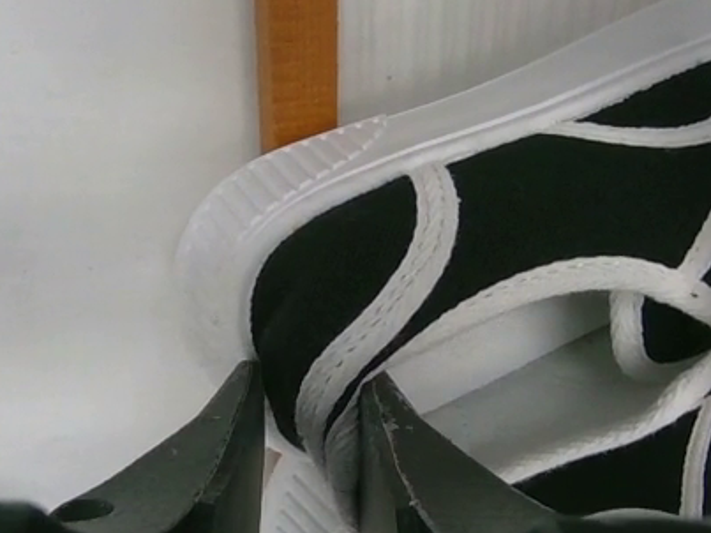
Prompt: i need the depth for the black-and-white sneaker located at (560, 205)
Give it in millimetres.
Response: 152 millimetres

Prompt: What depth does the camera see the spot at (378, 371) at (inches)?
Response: 5 inches

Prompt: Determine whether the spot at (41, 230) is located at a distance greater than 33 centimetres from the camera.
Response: no

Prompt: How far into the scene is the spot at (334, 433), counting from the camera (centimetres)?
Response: 14 centimetres

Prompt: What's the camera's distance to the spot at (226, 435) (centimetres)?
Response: 10 centimetres

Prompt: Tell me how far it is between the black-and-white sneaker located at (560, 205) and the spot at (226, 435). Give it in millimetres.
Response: 91 millimetres

